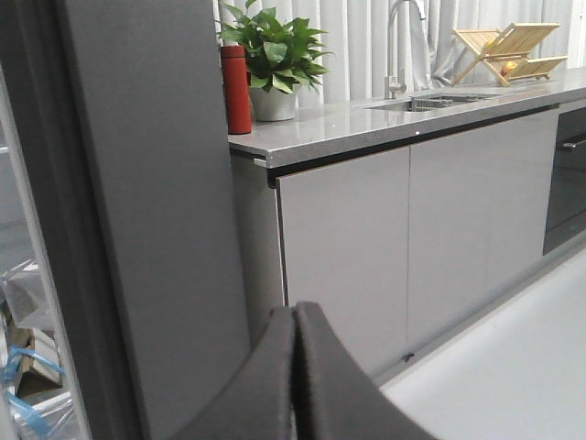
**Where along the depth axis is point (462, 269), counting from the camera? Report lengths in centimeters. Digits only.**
168.2

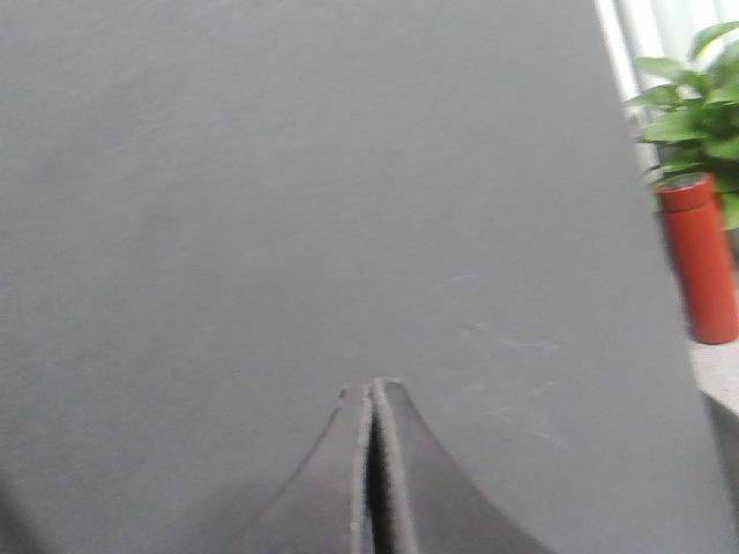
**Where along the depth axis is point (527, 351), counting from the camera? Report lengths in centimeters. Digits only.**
30.5

